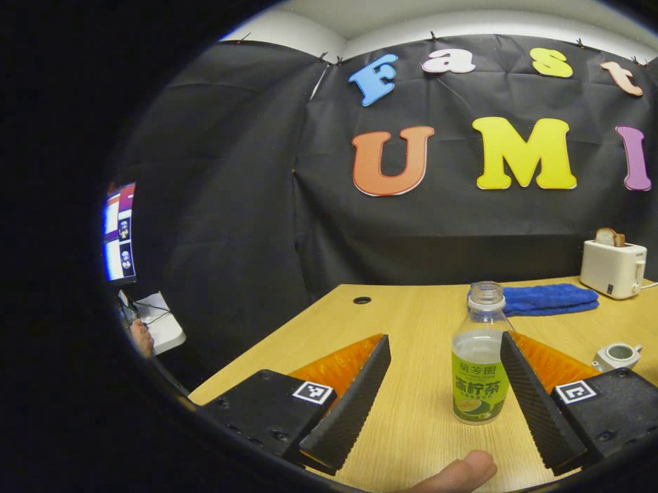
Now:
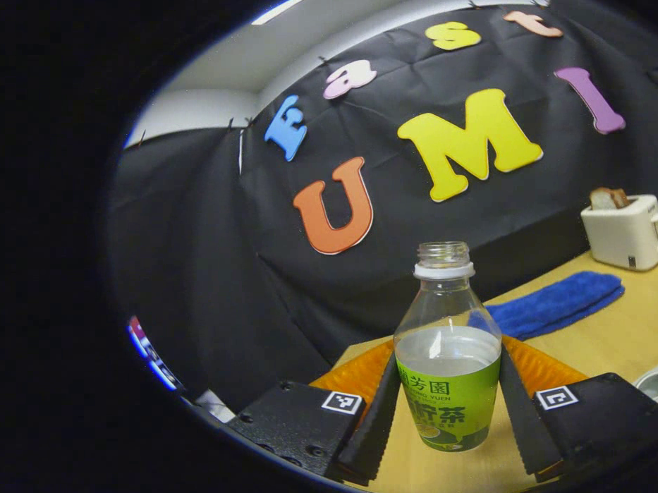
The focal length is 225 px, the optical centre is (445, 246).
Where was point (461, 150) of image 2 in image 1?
[516, 157]
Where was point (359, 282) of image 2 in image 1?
[380, 229]
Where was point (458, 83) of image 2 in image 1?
[537, 104]
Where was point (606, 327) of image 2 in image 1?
[577, 323]
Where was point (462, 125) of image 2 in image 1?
[525, 139]
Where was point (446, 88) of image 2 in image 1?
[526, 104]
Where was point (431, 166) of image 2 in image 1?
[488, 159]
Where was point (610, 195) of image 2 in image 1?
[613, 235]
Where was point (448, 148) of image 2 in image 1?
[507, 151]
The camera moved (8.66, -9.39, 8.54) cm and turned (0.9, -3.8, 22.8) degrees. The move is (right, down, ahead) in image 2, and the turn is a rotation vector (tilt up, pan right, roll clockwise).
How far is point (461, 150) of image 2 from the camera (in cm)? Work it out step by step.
In image 1: (516, 157)
Lens distortion: too large to triangulate
Estimated depth ≈ 54.8 cm
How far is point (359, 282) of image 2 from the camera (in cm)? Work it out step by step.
In image 1: (380, 229)
Lens distortion: too large to triangulate
Estimated depth ≈ 61.9 cm
